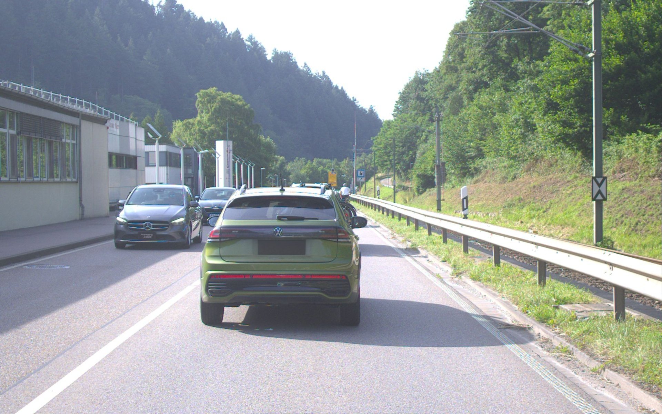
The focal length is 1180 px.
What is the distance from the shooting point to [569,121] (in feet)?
201

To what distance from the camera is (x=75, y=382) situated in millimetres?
9095

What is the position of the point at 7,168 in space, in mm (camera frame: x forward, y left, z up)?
(33968, 9240, 986)

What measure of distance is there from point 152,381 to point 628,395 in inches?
143

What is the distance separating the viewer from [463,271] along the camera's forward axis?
19.9 metres

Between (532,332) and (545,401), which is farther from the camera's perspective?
(532,332)

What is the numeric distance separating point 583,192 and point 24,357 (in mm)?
48039

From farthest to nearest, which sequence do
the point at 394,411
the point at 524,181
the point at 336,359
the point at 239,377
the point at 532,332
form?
1. the point at 524,181
2. the point at 532,332
3. the point at 336,359
4. the point at 239,377
5. the point at 394,411

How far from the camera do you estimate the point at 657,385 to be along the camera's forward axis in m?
8.54

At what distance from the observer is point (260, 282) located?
1168 centimetres

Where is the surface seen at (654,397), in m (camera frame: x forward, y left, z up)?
(8.30, -2.29, -1.36)

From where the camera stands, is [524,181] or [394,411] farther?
[524,181]

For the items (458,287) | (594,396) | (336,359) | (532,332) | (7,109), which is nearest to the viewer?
(594,396)

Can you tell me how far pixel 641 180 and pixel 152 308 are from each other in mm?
40952

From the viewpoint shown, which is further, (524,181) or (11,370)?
(524,181)

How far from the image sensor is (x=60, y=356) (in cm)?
1038

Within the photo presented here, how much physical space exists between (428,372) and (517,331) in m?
3.00

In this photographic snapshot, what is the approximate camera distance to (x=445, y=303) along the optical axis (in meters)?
15.5

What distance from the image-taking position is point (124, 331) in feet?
40.2

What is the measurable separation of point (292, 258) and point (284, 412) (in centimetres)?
381

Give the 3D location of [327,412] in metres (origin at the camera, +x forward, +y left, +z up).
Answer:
(8.11, 0.01, -1.43)

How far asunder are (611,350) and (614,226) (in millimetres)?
34533

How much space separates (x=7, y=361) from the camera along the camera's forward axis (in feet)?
33.1
